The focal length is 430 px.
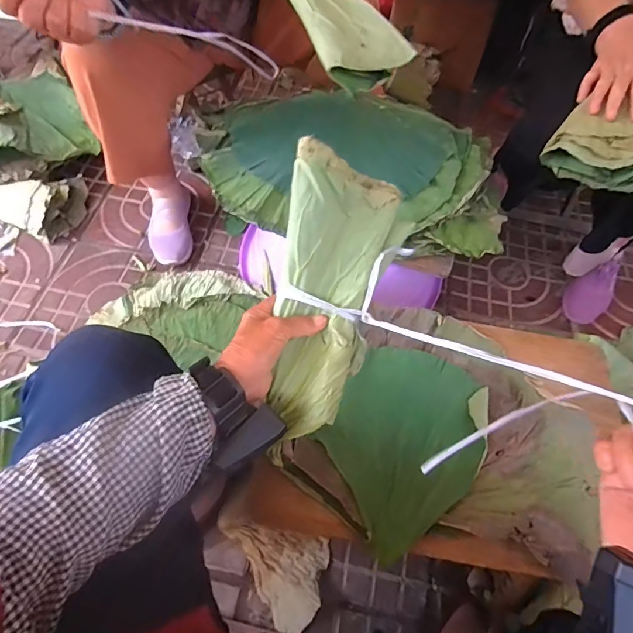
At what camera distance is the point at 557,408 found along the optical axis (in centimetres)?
56.7

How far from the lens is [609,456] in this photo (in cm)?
31.4

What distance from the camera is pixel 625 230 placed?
824 millimetres

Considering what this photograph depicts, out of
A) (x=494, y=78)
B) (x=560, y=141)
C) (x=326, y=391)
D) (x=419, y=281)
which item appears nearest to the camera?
(x=326, y=391)

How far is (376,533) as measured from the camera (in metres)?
0.50

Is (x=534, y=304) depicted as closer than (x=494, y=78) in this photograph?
Yes

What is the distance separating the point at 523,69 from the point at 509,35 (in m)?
0.11

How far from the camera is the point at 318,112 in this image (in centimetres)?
83.8

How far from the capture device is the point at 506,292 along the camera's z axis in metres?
1.06

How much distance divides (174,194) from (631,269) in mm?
1186

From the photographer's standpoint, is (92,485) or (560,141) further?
(560,141)

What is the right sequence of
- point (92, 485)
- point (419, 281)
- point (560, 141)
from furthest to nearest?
point (419, 281), point (560, 141), point (92, 485)

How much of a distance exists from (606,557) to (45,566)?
0.36m

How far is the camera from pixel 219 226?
1109mm

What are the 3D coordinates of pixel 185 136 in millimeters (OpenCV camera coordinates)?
(-385, -530, 1248)

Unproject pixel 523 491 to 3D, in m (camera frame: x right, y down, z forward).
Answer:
(0.258, 0.217, 0.529)

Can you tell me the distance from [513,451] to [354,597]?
0.38 metres

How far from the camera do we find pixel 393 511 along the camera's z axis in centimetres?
51.5

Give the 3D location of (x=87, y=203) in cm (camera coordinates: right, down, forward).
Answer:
(-59.5, -29.2, 110.5)

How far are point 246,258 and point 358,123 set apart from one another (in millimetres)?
409

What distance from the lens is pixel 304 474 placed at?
52.6 cm

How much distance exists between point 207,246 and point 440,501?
0.81 m

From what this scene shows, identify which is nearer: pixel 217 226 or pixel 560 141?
pixel 560 141
